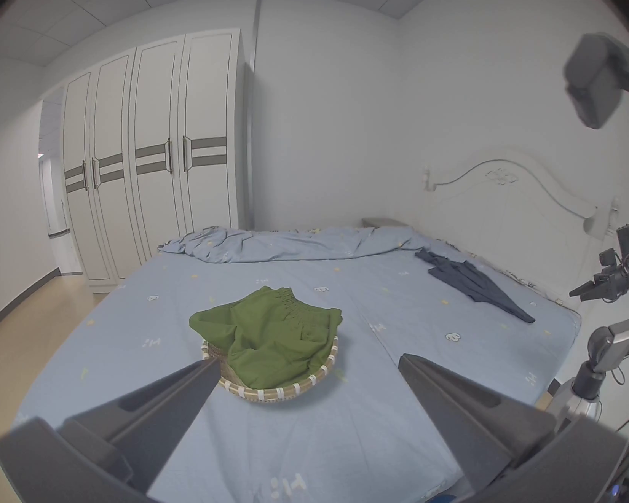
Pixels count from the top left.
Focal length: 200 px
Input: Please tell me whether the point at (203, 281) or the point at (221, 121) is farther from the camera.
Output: the point at (221, 121)
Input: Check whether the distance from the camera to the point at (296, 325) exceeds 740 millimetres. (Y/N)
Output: N
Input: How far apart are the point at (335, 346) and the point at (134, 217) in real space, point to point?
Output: about 1650 millimetres
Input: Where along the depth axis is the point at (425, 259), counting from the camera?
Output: about 1015 millimetres
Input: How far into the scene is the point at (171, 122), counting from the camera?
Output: about 1000 millimetres
